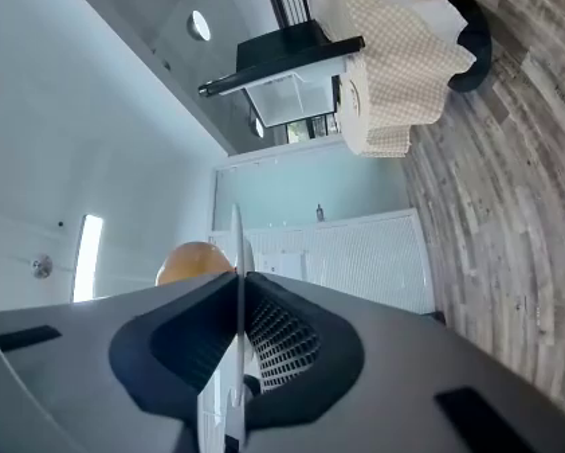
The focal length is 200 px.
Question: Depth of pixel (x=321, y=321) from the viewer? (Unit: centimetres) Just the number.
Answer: 7.6

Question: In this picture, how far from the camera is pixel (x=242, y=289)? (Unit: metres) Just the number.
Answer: 0.111

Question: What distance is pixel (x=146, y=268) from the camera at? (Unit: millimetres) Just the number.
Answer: 2790

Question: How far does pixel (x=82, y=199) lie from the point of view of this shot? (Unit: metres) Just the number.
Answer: 1.788

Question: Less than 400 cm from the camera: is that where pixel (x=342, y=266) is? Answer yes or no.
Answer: Yes

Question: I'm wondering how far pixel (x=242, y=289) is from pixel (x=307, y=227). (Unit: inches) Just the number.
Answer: 88.6

